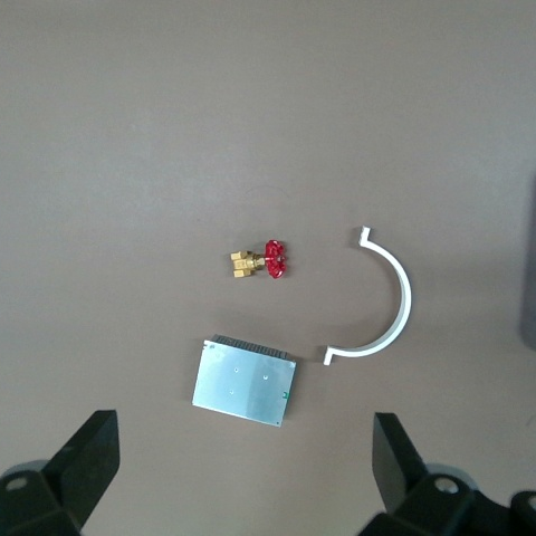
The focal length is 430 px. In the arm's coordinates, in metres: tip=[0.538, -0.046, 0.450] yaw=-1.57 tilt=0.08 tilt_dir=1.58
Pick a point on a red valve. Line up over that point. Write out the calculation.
Red valve: pixel (275, 259)
Spot straight below the gripper: (292, 287)
Gap right in the image: about -0.021 m
Gap up in the image: about 0.043 m
Image right, in the arm's axes = (cos(yaw), sin(yaw)) = (cos(-1.57), sin(-1.57)) = (0.001, -1.000)
Image up, in the arm's axes = (-sin(yaw), cos(yaw)) = (1.000, 0.001)
Move = gap right * image right + gap up * image up = -0.021 * (0.001, -1.000) + 0.043 * (1.000, 0.001) = (0.043, 0.021) m
New position = tip + move = (0.538, -0.046) + (0.043, 0.021) = (0.581, -0.025) m
Distance to move = sqrt(0.043^2 + 0.021^2) = 0.048 m
Lined up before moving (within 0.02 m)? 0.048 >= 0.02, so no
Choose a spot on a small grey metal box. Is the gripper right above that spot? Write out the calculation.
Small grey metal box: pixel (245, 379)
Spot straight below the gripper: (292, 287)
Gap right in the image: about -0.066 m
Gap up in the image: about -0.124 m
Image right, in the arm's axes = (cos(yaw), sin(yaw)) = (cos(-1.57), sin(-1.57)) = (0.001, -1.000)
Image up, in the arm's axes = (-sin(yaw), cos(yaw)) = (1.000, 0.001)
Move = gap right * image right + gap up * image up = -0.066 * (0.001, -1.000) + (-0.124) * (1.000, 0.001) = (-0.124, 0.066) m
New position = tip + move = (0.538, -0.046) + (-0.124, 0.066) = (0.414, 0.020) m
Distance to move = sqrt((-0.124)^2 + 0.066^2) = 0.140 m
Lined up (within 0.02 m)? 0.140 >= 0.02, so no
